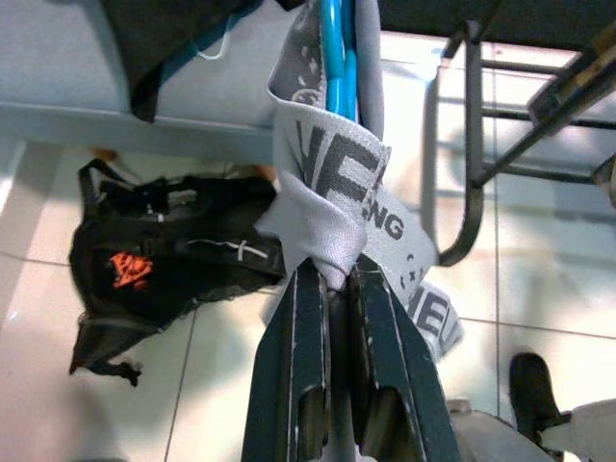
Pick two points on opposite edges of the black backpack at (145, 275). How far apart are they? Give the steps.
True size ≈ 35.4 cm
Edges: (71, 267), (257, 288)
Size in the image = √((257 - 71)² + (288 - 267)²) = 187 px
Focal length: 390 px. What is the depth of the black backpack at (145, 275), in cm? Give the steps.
Distance from the camera = focal length · true size / size in the image = 390 · 35.4 / 187 = 73.8 cm
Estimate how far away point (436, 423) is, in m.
0.061
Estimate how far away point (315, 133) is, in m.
0.091
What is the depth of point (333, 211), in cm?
8.9
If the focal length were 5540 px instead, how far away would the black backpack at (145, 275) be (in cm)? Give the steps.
Distance from the camera = focal length · true size / size in the image = 5540 · 35.4 / 187 = 1048.7 cm
